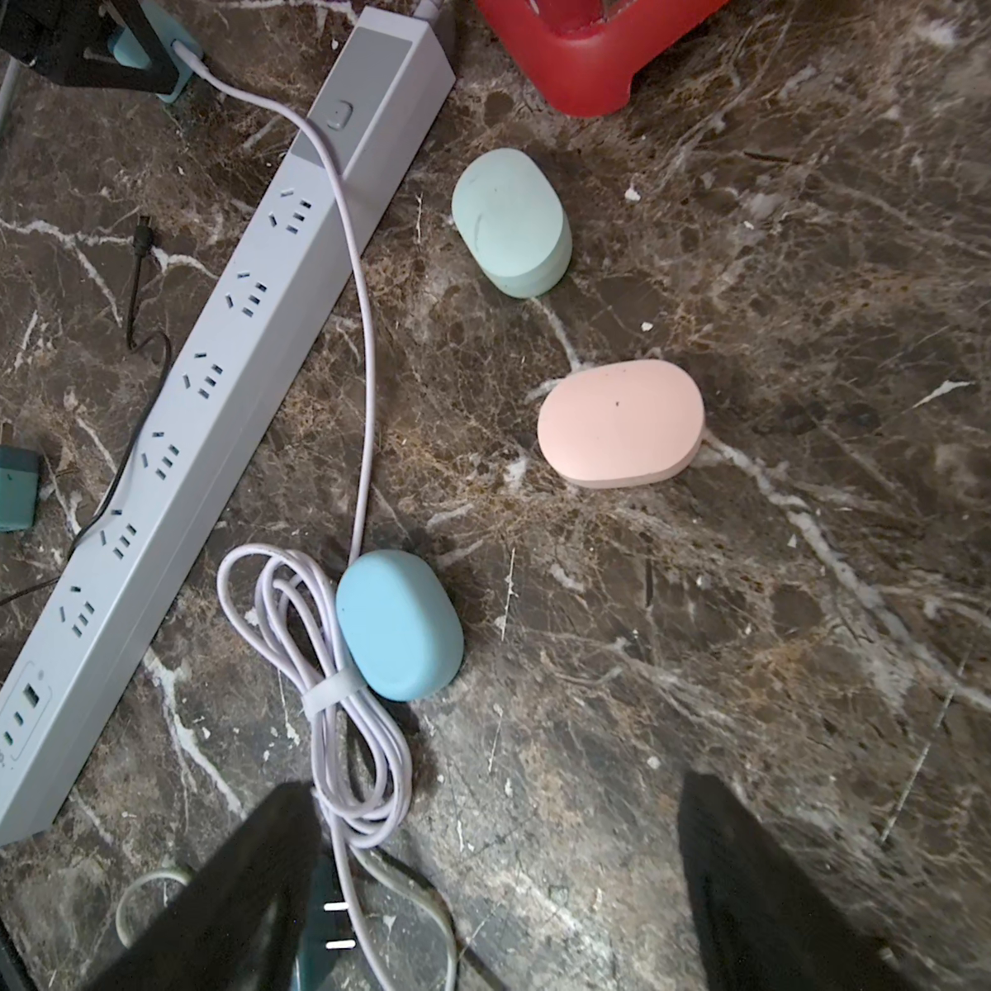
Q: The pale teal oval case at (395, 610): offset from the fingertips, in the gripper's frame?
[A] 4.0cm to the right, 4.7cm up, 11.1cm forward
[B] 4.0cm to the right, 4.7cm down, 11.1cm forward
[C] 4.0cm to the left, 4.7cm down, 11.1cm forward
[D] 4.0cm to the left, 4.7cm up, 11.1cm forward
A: [C]
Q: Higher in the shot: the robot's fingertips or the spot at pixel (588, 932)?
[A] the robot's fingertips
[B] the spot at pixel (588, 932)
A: [A]
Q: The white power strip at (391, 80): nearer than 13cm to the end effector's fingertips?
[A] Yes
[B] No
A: [B]
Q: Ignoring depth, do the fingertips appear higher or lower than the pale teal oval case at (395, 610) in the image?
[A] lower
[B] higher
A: [A]
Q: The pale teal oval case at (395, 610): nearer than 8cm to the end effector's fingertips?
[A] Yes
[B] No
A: [B]
